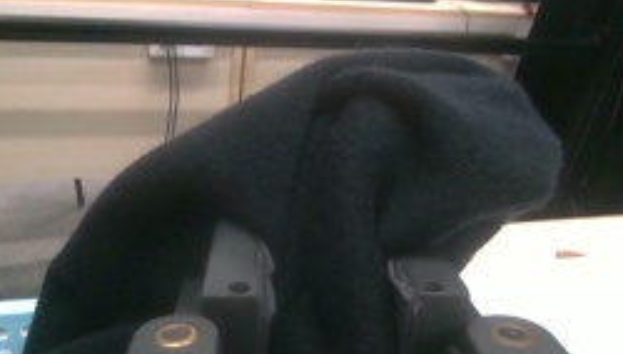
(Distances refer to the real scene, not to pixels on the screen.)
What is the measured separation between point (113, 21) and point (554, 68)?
44.35 inches

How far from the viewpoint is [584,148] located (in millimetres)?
1579

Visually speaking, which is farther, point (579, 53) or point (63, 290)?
point (579, 53)

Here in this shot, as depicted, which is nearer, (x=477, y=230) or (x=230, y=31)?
(x=477, y=230)

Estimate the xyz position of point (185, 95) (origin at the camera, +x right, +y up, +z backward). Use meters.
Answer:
(-0.345, 0.220, -1.466)

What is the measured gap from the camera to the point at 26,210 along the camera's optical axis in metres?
1.684

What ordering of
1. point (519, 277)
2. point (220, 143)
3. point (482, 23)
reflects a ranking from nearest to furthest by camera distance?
1. point (220, 143)
2. point (519, 277)
3. point (482, 23)

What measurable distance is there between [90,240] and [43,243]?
163.1cm

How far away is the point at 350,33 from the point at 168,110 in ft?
1.846

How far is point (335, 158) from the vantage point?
0.097 meters

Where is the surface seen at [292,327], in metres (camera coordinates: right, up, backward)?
(-0.003, -0.026, -0.091)

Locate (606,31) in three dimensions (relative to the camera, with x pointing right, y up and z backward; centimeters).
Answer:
(74.3, 36.6, -146.7)

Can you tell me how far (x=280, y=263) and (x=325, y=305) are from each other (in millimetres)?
11

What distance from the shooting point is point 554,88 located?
153.6 cm

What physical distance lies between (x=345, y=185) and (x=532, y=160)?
34 mm

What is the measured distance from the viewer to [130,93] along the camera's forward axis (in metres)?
1.392

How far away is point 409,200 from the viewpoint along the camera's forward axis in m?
0.096

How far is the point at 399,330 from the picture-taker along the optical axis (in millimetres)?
85

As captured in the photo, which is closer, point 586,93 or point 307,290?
point 307,290

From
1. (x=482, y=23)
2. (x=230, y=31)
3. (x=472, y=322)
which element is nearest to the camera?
(x=472, y=322)

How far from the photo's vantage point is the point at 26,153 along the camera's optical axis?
1.345m

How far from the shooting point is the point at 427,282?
84 mm
